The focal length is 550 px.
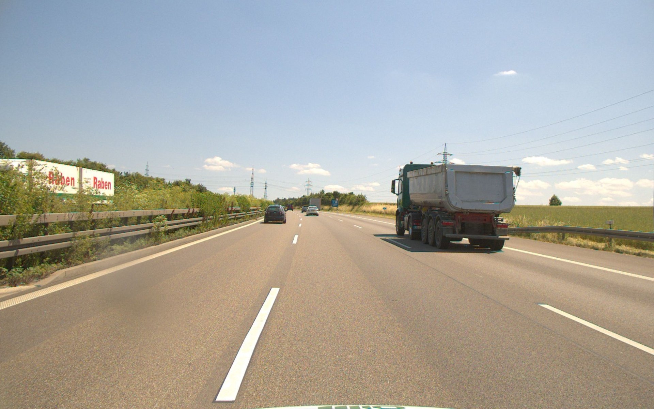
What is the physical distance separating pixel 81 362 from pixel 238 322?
7.19 ft

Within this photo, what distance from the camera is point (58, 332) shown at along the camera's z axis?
654cm

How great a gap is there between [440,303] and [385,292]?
1.38 m

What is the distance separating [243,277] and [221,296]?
233 cm

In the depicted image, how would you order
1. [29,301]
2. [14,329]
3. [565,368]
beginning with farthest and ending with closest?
[29,301], [14,329], [565,368]

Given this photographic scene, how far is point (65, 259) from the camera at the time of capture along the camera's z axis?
12331 millimetres

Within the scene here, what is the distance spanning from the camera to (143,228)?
18.1 m

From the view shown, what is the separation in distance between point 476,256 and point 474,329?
1036 centimetres

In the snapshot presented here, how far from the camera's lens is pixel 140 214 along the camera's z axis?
18.3m

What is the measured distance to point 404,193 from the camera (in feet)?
94.9

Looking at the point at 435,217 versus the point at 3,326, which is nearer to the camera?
the point at 3,326

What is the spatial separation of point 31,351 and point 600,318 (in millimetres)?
7077

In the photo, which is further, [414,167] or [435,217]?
[414,167]

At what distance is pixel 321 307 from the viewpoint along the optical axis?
8229 mm

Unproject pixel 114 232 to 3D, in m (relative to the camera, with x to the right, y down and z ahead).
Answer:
(-6.07, 0.83, 15.30)

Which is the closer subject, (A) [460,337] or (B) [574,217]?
(A) [460,337]

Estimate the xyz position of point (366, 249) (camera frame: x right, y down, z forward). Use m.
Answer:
(1.18, 1.60, 19.14)

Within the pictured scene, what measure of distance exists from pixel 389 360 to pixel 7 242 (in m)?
7.74

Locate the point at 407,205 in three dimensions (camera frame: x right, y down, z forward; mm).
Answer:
(3890, 196, 28490)

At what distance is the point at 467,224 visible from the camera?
21.7 metres

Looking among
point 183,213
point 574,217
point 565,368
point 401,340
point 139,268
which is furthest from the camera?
point 574,217

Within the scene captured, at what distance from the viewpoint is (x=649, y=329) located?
6.99 metres

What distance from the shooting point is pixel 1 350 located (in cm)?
568
